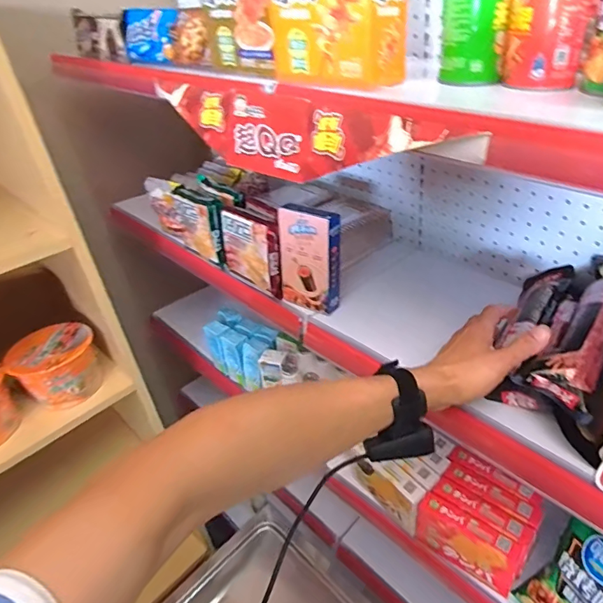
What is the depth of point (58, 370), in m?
0.755
